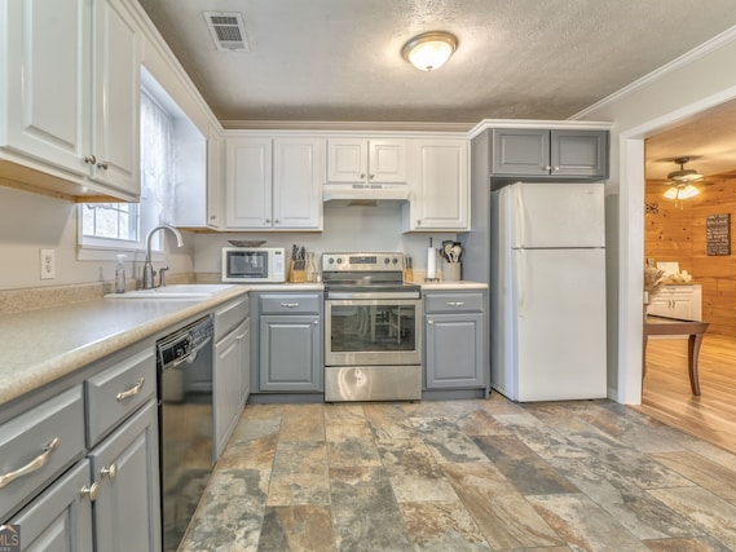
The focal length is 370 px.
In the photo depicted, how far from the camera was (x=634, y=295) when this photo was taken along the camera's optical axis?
9.45 feet

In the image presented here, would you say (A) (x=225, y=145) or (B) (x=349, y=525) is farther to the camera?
(A) (x=225, y=145)

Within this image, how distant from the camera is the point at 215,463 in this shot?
1.88 meters

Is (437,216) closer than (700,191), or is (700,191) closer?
(437,216)

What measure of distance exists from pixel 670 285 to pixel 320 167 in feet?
18.0

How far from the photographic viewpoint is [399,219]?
350cm

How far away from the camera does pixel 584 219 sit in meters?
2.85

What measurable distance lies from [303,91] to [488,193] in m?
1.62

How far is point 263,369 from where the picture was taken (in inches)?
109

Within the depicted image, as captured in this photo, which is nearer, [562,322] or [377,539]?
[377,539]

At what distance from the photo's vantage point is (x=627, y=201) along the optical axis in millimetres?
2873

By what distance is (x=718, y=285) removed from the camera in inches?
231

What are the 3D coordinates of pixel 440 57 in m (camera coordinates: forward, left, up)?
(2.21, -0.42, 1.29)

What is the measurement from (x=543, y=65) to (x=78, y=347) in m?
2.95

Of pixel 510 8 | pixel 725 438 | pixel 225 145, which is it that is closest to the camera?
pixel 510 8

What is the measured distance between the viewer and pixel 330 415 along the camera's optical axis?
8.56 ft

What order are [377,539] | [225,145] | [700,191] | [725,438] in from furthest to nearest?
[700,191] > [225,145] > [725,438] > [377,539]

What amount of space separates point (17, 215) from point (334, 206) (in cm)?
236

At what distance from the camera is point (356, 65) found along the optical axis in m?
2.44

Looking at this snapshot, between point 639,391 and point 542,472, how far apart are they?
1527 millimetres

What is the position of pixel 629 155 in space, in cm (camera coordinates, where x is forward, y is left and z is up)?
(290, -196, 91)

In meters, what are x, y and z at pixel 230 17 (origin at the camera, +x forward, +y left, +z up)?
(1.94, 0.73, 1.37)

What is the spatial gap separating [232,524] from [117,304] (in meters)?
1.05
